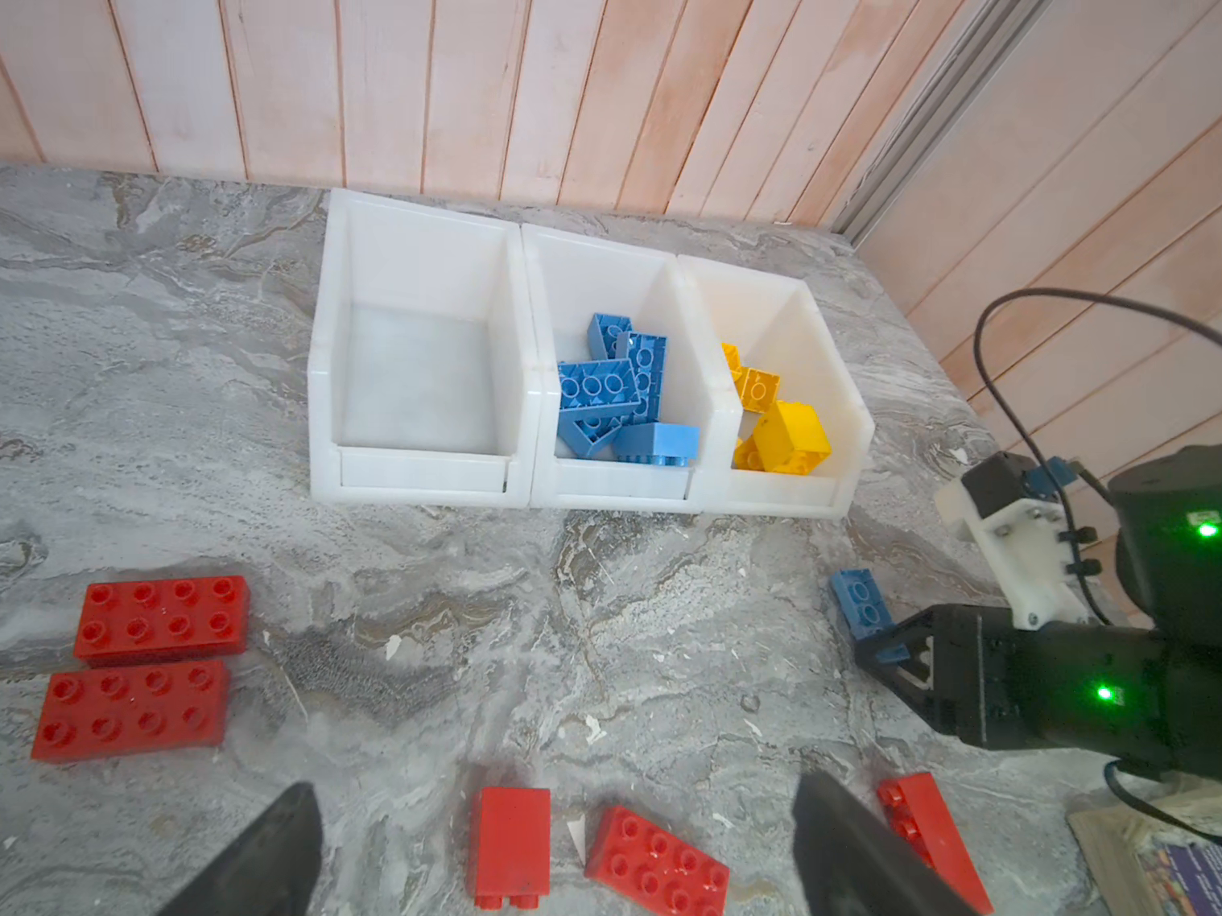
If the true camera distance of the red lego seen at 646,863 were mistakenly recorded as the distance of the blue brick seen at 860,601, would the recorded value for the blue brick seen at 860,601 be too high or too low?

Too low.

Would sliding the blue brick seen at 860,601 leftward in the image start closing the horizontal gap to the red lego seen at 646,863?

Yes.

Would pulling the blue brick seen at 860,601 to the right bring it closer to the centre of the photo?

No.

